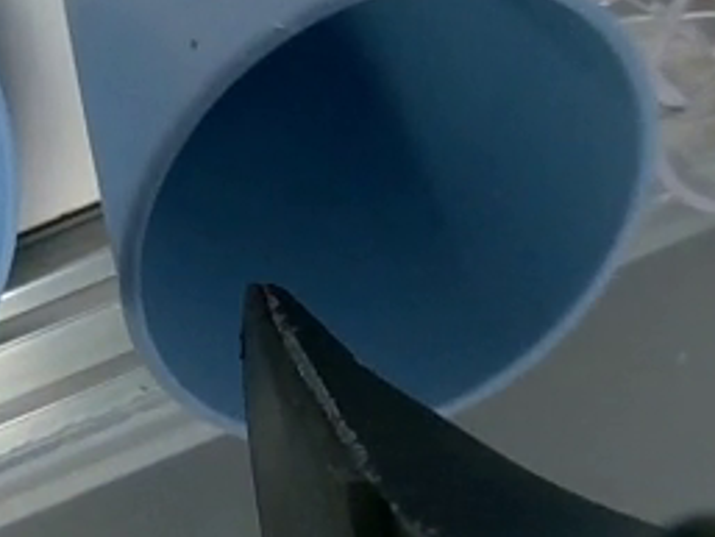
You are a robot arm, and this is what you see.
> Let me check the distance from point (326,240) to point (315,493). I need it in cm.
13 cm
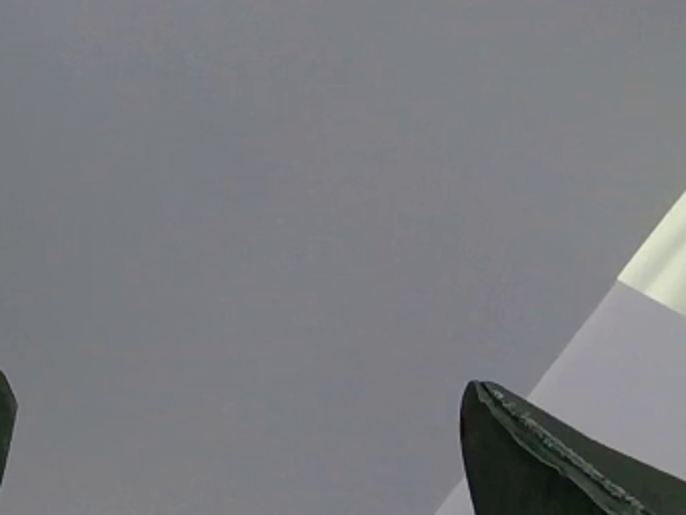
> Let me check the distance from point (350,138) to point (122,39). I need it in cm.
28 cm
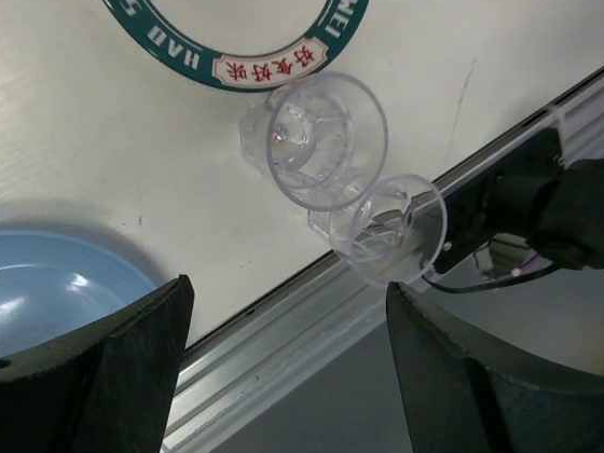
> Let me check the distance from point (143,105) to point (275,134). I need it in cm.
10 cm
